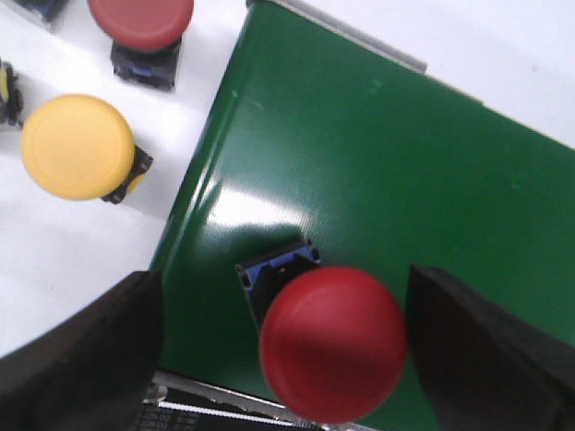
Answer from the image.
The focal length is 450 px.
[request] is the surface at (105, 289) further away than 540 millimeters from cam
[reply] no
[request] Figure out whether the surface at (146, 379) or the surface at (61, 80) is nearer the camera.
[reply] the surface at (146, 379)
[request] I'd like the distance from the camera to the surface at (475, 362). (in millimeters)
[reply] about 89 millimeters
